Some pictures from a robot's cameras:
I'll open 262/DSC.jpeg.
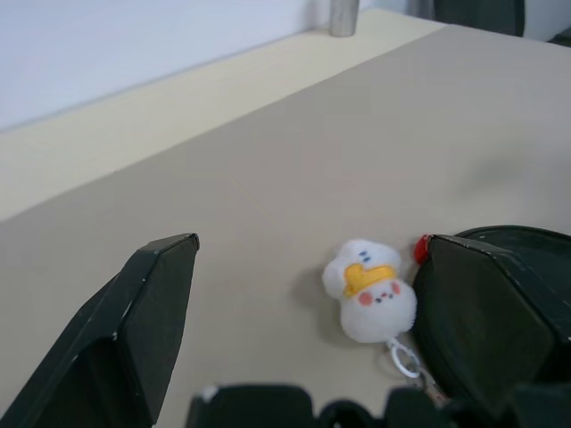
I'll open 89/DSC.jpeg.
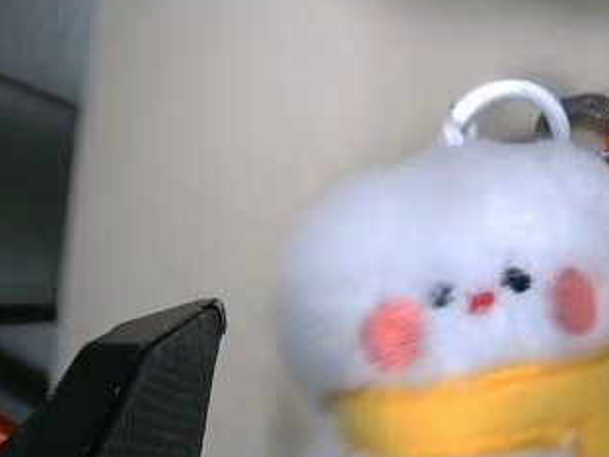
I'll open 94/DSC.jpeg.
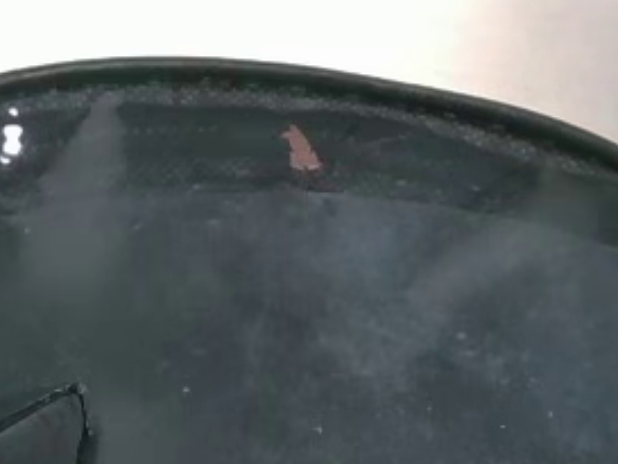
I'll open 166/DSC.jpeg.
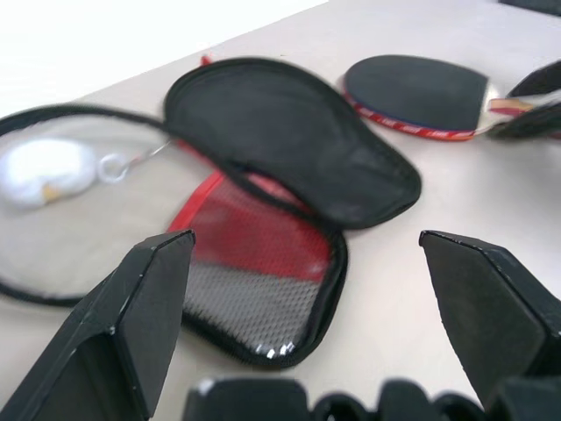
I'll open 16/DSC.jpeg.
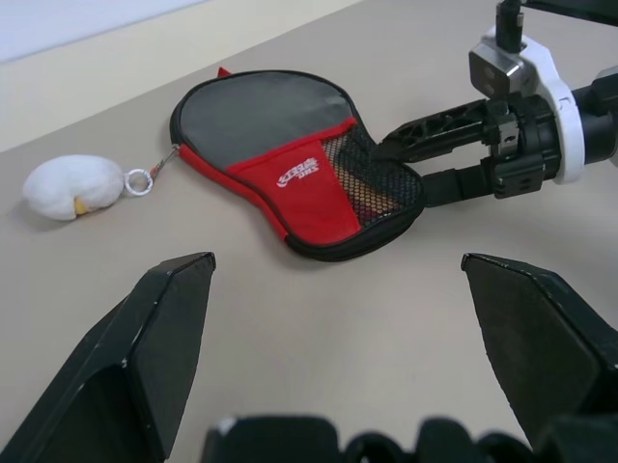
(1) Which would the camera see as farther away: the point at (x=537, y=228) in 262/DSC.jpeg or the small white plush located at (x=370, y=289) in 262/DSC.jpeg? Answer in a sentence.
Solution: The more distant is the point at (x=537, y=228) in 262/DSC.jpeg.
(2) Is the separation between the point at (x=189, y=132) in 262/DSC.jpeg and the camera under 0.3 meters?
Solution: no
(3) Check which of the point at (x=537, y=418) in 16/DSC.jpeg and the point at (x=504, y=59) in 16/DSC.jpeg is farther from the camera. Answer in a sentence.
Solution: The point at (x=504, y=59) in 16/DSC.jpeg is the more distant one.
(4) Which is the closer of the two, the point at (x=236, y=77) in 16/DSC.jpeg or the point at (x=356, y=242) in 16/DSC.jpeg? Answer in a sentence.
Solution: The point at (x=356, y=242) in 16/DSC.jpeg is nearer the lens.
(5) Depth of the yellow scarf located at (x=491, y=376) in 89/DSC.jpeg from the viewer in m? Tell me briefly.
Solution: Around 0.10 meters.
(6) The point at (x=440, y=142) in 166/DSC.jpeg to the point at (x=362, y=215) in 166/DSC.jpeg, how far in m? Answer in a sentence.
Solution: My estimate is 0.13 meters.
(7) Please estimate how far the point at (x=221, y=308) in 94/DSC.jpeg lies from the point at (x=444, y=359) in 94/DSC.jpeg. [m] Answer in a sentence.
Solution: The distance is about 0.03 meters.
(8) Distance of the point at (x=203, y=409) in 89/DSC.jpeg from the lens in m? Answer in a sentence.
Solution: I'd say 0.10 meters.
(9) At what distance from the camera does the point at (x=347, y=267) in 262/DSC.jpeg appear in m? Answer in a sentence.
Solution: I'd say 0.23 meters.
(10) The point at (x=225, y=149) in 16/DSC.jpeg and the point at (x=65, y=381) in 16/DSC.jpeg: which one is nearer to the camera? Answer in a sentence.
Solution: Pretty sure it's the point at (x=65, y=381) in 16/DSC.jpeg.
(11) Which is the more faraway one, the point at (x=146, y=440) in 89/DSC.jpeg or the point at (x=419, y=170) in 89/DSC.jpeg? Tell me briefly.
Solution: The point at (x=419, y=170) in 89/DSC.jpeg, I'd say.
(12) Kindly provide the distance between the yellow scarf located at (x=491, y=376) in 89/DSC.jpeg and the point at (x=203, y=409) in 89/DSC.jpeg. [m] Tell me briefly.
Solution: Somewhere around 0.04 meters.
